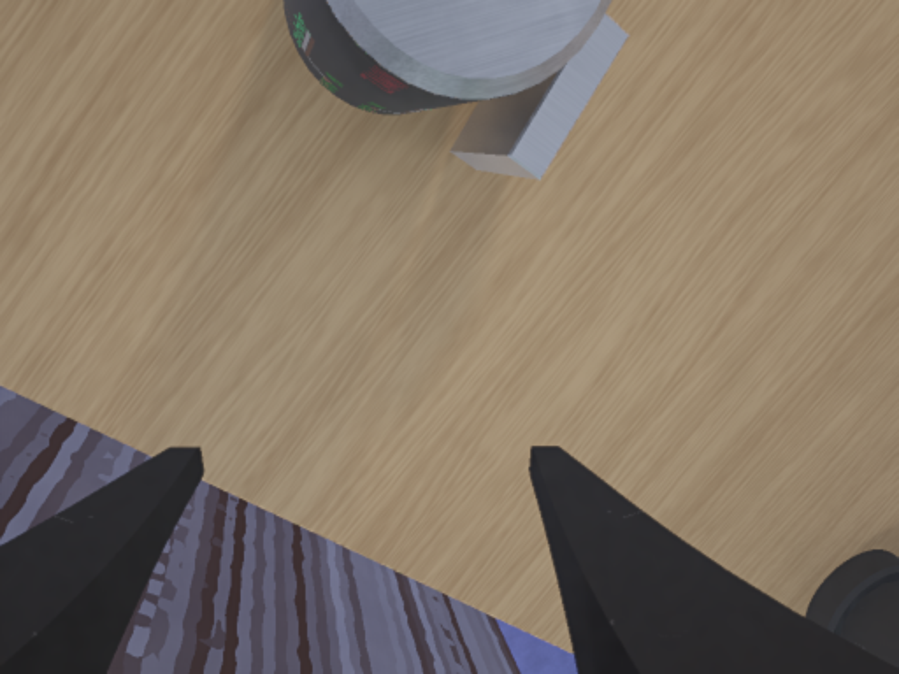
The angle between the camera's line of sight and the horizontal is 65 degrees.
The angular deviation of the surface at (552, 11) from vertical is 90 degrees.
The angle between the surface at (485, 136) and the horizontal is 90 degrees.
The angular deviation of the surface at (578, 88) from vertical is 90 degrees.
